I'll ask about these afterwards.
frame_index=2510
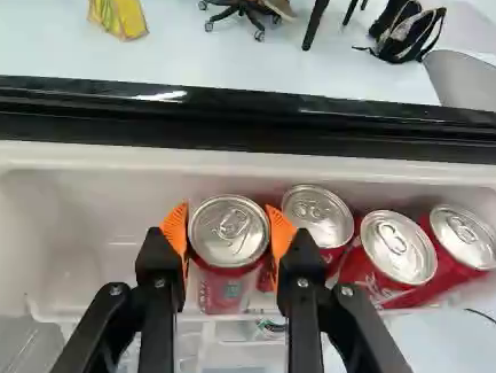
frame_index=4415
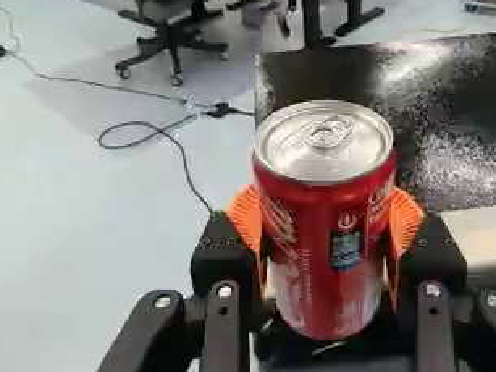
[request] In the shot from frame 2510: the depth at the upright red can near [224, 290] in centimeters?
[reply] 18.5
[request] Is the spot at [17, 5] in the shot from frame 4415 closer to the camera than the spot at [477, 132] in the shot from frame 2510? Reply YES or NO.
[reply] NO
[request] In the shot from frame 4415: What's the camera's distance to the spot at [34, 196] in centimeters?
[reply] 166.7
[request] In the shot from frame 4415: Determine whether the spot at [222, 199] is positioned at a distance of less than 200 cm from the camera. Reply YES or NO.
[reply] YES
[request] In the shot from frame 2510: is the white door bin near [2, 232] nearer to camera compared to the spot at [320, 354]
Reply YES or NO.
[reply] NO
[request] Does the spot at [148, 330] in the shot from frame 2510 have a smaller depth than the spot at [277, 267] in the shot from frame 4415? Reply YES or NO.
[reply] YES
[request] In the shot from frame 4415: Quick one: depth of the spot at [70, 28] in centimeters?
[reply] 306.6
